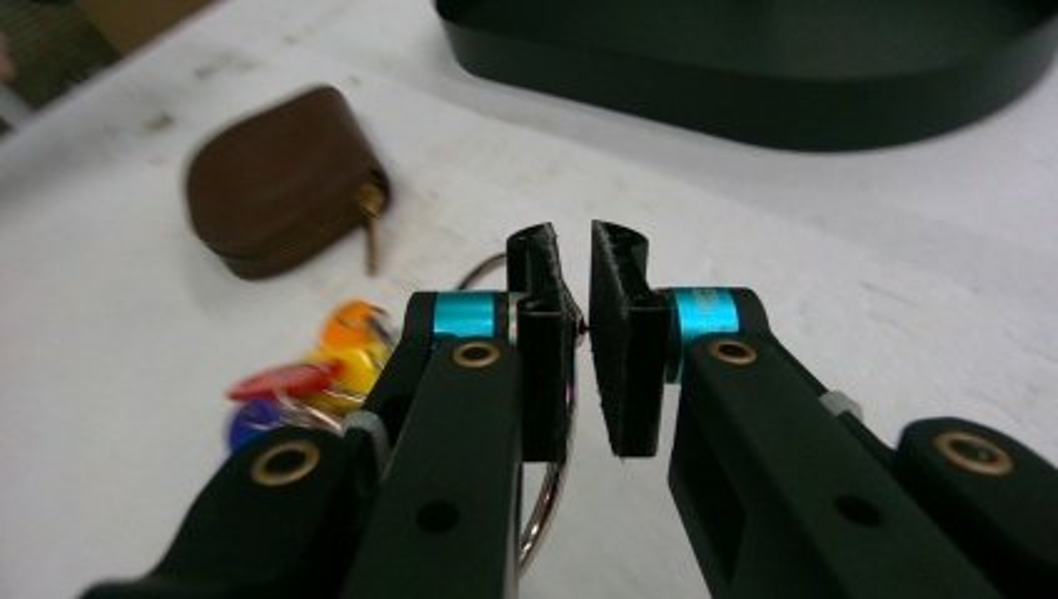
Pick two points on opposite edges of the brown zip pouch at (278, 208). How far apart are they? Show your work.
Physical size ≈ 7.6 cm
Endpoints: (208, 244), (375, 160)
Size in pixels = √((375 - 208)² + (244 - 160)²) = 187 px
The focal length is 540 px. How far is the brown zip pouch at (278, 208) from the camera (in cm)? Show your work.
Distance from the camera = focal length × physical size / size in pixels = 540 × 7.6 / 187 = 21.9 cm
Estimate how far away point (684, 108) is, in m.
0.214
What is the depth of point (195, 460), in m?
0.187
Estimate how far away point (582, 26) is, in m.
0.298
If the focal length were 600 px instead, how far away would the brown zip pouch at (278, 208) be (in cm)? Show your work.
Distance from the camera = focal length × physical size / size in pixels = 600 × 7.6 / 187 = 24.4 cm
